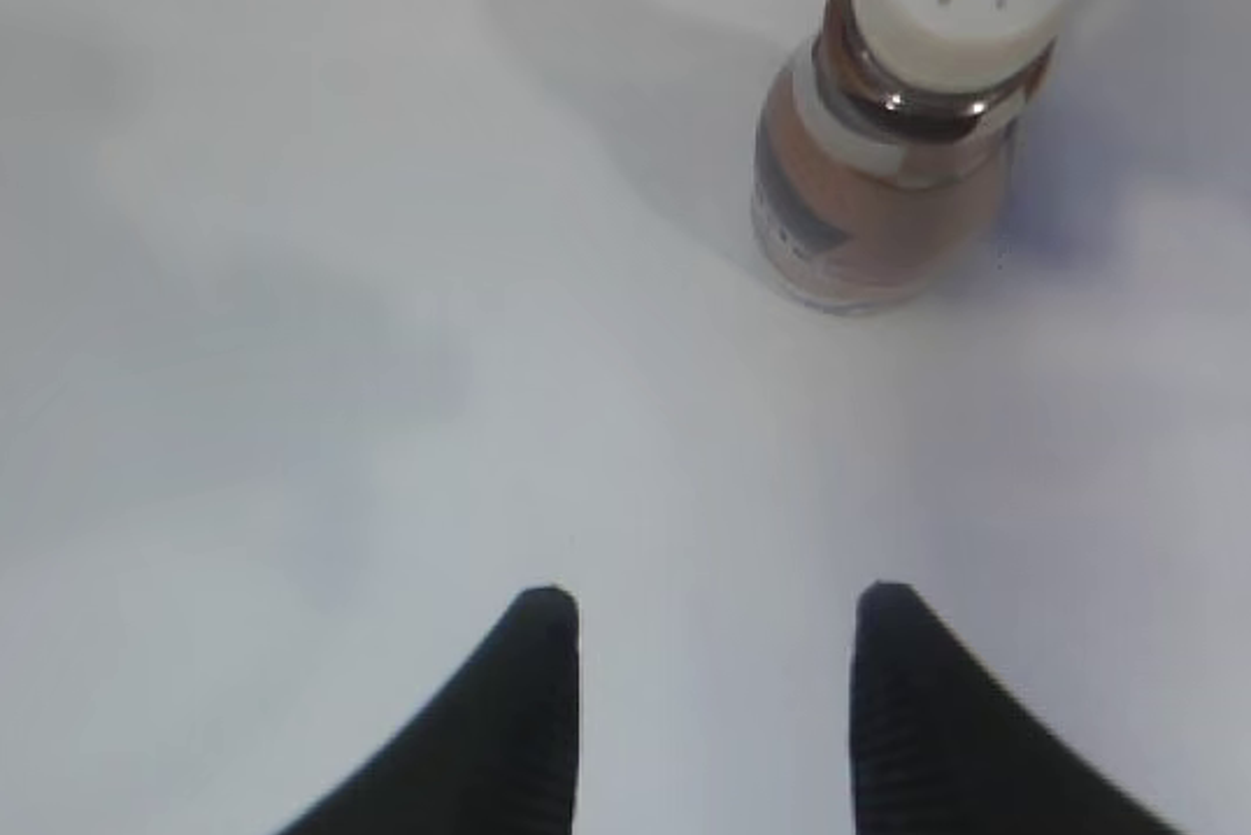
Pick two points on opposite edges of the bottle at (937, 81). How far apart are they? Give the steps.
True span: about 3.8 cm
Edges: (812, 40), (1021, 110)
Apparent span = sqrt((1021 - 812)^2 + (110 - 40)^2) = 220 px
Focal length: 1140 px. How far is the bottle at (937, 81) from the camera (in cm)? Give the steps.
Depth = focal length * true span / apparent span = 1140 * 3.8 / 220 = 19.7 cm
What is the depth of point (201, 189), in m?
0.33
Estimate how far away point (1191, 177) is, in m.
0.32
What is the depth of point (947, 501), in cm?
31.6
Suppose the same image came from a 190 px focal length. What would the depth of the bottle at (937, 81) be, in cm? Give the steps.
Depth = focal length * true span / apparent span = 190 * 3.8 / 220 = 3.3 cm
